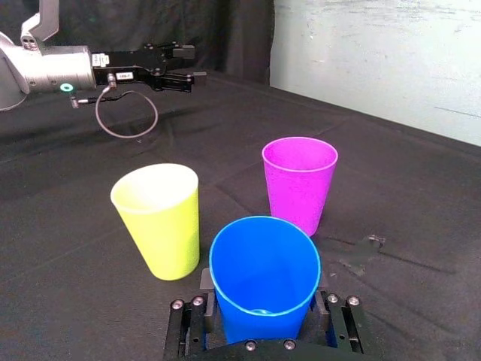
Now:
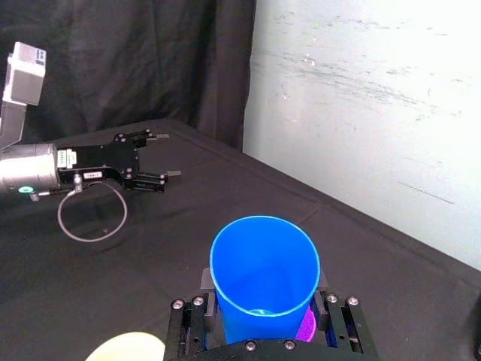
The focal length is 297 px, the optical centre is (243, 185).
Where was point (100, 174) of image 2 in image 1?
[131, 76]
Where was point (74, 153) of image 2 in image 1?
[107, 56]
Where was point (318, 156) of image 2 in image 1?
[347, 93]
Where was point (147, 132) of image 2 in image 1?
[174, 43]
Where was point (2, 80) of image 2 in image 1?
hidden
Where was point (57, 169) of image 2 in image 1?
[92, 68]
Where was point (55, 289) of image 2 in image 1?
[97, 179]
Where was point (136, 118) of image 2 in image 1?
hidden
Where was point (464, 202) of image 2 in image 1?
out of view
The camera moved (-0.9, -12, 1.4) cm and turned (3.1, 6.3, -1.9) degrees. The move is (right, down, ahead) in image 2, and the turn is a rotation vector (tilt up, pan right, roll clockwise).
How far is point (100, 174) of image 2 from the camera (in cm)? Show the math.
Same point in image 1: (131, 76)
Lens distortion: small
With the camera's turn undone = (131, 76) rotated by (-3.1, -6.3, 1.9) degrees = (98, 85)
Disparity in y = 85 - 174 = -89 px
Pixels from centre = 85 - 185 = -100 px
Depth = (focal length * move down - pixels from centre * move ahead) / disparity = (297 * (-12) - (-100) * 1.4) / (-89) = (-3564 - (-140)) / (-89) = -3424 / (-89) = 38.5 cm
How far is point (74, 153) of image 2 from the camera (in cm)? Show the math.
Same point in image 1: (107, 56)
Lens distortion: small
With the camera's turn undone = (107, 56) rotated by (-3.1, -6.3, 1.9) degrees = (73, 63)
Disparity in y = 63 - 153 = -90 px
Pixels from centre = 63 - 185 = -122 px
Depth = (focal length * move down - pixels from centre * move ahead) / disparity = (297 * (-12) - (-122) * 1.4) / (-90) = (-3564 - (-170.8)) / (-90) = -3393.2 / (-90) = 37.7 cm
